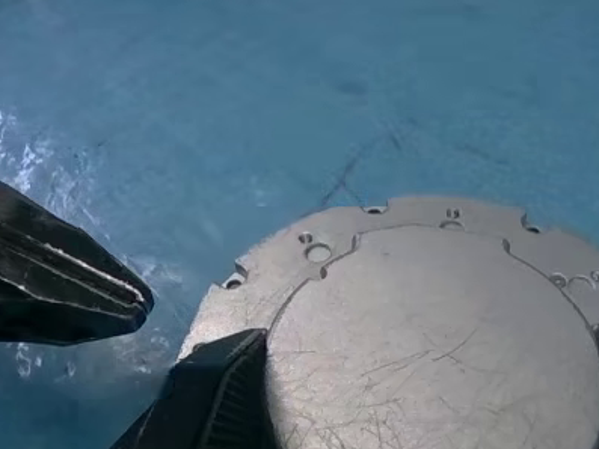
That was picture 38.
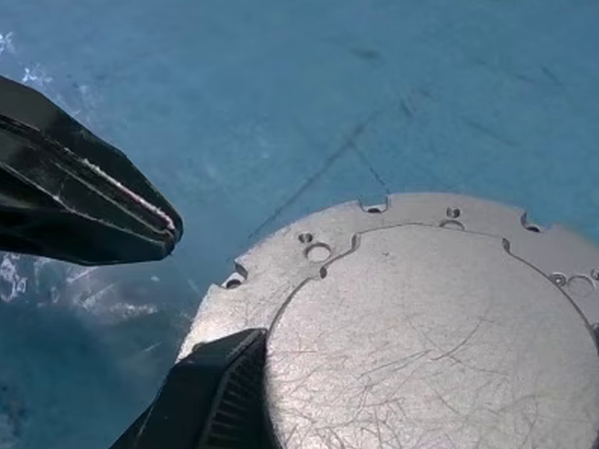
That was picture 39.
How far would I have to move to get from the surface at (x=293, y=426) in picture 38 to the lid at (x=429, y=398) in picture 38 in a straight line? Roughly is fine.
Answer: 22 mm
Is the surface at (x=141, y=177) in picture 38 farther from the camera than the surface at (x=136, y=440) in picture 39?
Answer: yep
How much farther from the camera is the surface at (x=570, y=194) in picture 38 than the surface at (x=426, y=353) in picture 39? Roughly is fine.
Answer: 86 mm
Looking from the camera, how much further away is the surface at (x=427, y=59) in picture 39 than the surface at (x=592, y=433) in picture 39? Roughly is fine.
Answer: 143 mm
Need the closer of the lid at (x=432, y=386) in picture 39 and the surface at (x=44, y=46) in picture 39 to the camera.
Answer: the lid at (x=432, y=386) in picture 39
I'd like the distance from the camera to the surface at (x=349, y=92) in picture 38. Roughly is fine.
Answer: 241 mm
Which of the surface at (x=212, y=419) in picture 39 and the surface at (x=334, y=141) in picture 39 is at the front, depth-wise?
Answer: the surface at (x=212, y=419) in picture 39
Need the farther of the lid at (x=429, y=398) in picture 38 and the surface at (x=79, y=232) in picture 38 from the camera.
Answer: the surface at (x=79, y=232) in picture 38
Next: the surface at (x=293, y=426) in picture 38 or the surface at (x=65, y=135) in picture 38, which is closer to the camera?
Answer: the surface at (x=293, y=426) in picture 38
